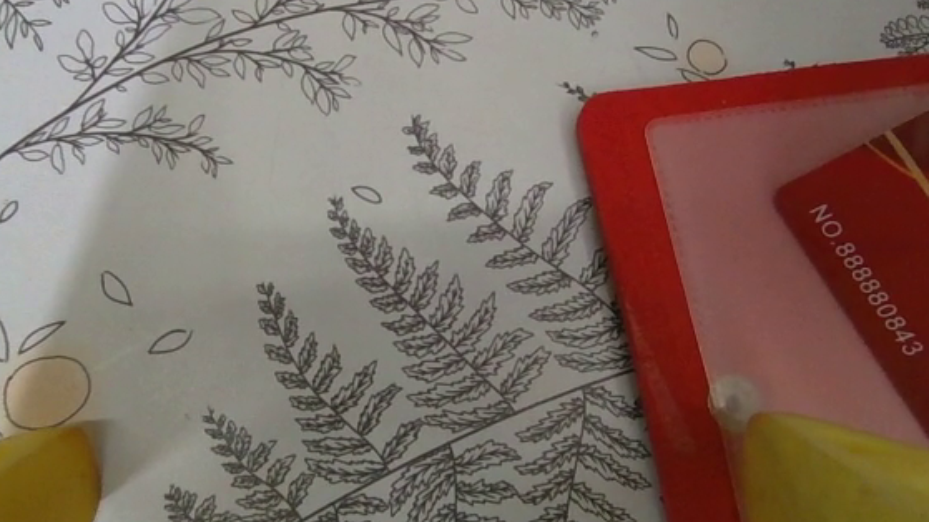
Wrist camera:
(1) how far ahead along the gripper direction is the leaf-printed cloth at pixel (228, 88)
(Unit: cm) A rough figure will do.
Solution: I'd say 4 centimetres.
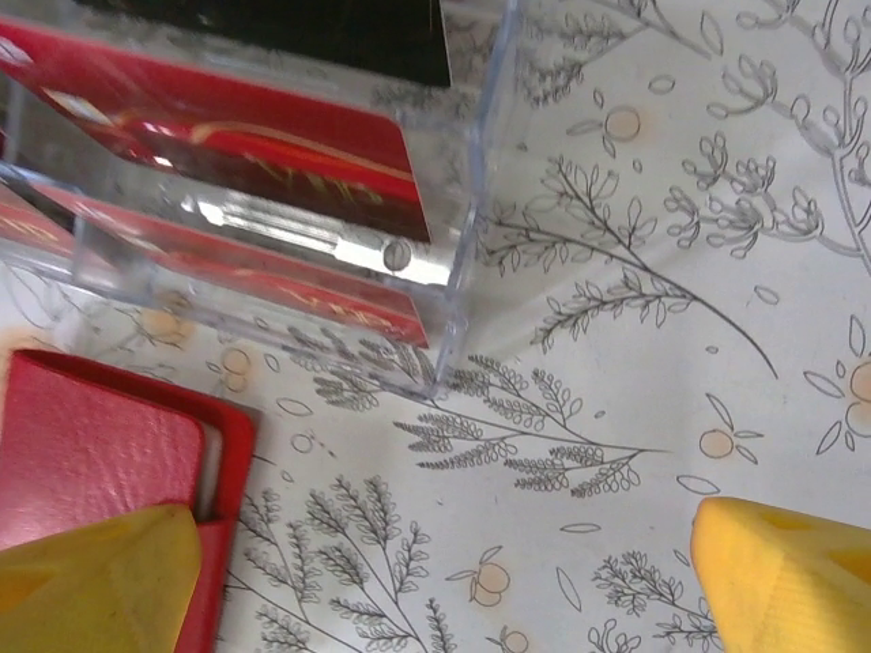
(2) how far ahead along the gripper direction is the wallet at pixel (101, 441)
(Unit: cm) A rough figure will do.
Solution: I'd say 6 centimetres.
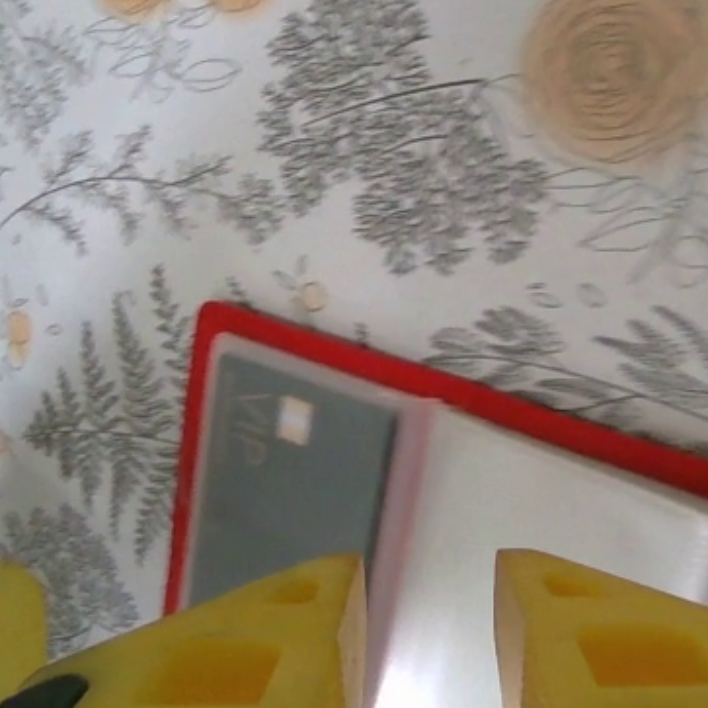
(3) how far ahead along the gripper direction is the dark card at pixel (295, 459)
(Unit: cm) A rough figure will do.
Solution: I'd say 8 centimetres.
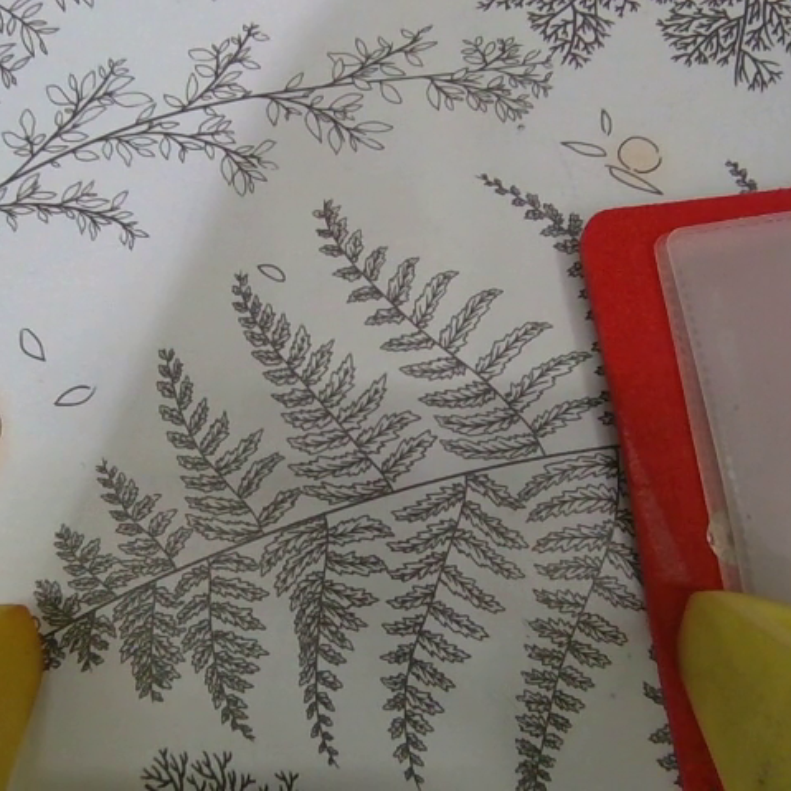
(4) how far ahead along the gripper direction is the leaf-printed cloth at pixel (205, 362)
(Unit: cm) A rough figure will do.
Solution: I'd say 3 centimetres.
